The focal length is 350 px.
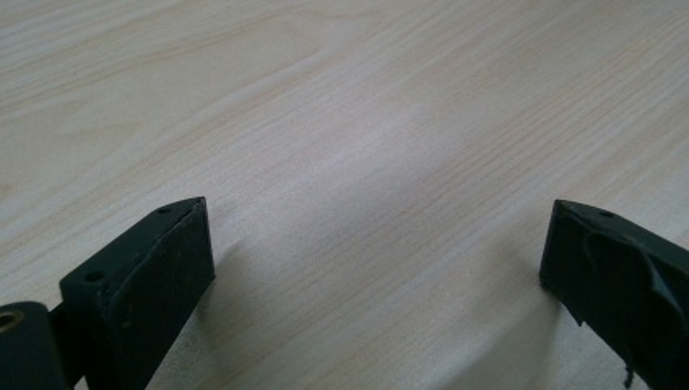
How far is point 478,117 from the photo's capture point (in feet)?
0.407

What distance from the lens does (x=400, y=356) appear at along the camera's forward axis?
3.68 inches

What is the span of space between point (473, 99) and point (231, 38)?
0.321 ft

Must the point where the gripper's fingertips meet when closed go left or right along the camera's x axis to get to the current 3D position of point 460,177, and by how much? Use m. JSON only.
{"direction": "right", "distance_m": 0.028}

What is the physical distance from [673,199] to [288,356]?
127mm

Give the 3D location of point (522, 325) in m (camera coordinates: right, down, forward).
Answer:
(0.049, 0.036, 0.096)

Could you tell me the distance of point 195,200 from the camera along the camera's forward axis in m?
0.085

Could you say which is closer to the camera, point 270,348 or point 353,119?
point 270,348

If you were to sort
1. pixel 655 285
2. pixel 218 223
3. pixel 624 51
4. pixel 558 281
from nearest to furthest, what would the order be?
pixel 655 285, pixel 558 281, pixel 218 223, pixel 624 51

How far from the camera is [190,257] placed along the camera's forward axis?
8.1 cm

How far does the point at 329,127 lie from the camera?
0.123 metres

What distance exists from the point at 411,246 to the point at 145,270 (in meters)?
0.070

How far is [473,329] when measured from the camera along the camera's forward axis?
95 mm

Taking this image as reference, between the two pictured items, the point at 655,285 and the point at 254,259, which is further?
the point at 254,259

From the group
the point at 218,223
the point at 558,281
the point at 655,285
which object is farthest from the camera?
the point at 218,223

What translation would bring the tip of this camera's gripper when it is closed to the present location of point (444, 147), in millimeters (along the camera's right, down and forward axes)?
(24, -24, 6)

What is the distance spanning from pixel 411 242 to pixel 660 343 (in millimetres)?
58

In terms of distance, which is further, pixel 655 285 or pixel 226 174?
pixel 226 174

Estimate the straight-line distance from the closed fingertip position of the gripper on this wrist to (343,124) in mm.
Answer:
35

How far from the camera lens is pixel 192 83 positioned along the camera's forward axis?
0.131m

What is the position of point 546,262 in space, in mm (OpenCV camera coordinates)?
(55, 18, 96)

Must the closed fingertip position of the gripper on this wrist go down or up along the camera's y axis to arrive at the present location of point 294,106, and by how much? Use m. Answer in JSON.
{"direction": "up", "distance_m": 0.039}

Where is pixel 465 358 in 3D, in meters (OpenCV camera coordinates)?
(0.032, 0.043, 0.092)

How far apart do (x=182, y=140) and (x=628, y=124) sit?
15.4cm

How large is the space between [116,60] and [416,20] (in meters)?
0.121

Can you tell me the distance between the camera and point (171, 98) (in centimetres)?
12.8

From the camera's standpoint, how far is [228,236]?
0.345ft
